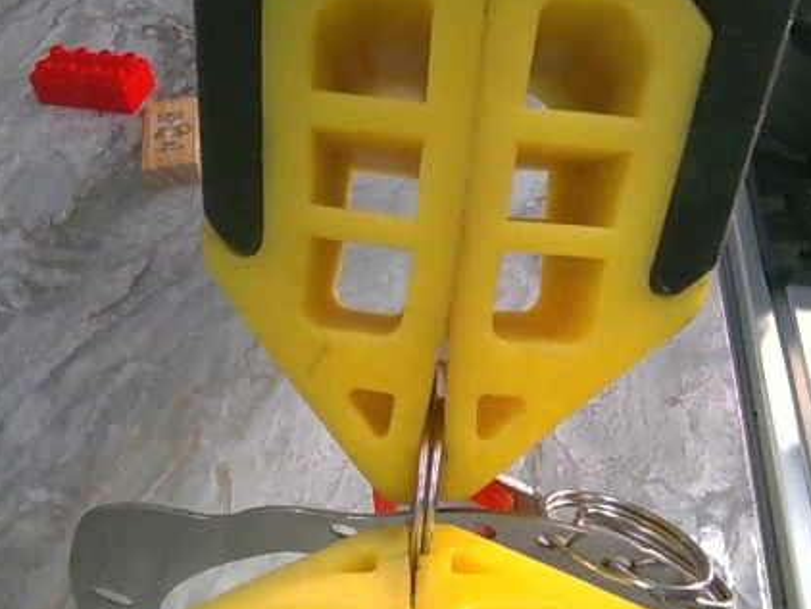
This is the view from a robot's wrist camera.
[INFO] the red block at x=112, y=83 left/right of gripper: left
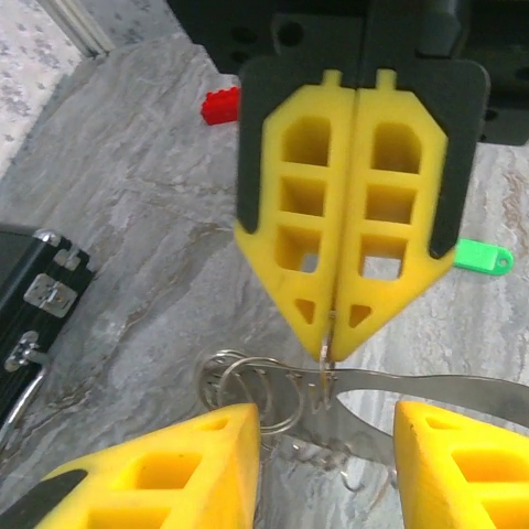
[INFO] the green-tagged key left/right of gripper: right
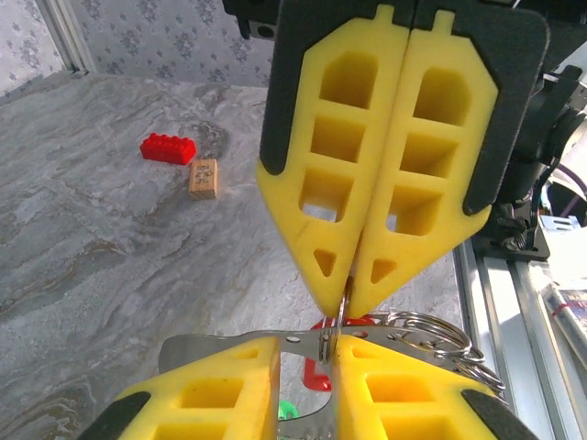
[INFO] the red block at x=160, y=147 left/right of gripper: left
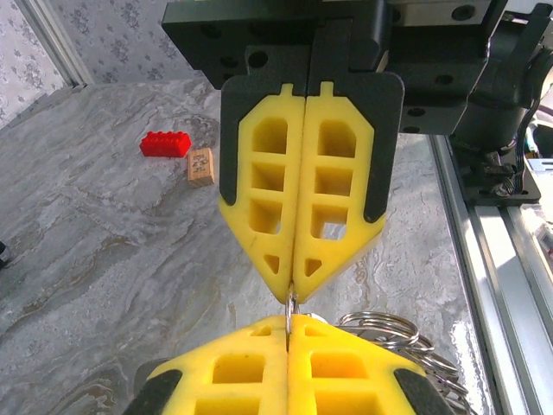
[INFO] the red block left/right of gripper: left
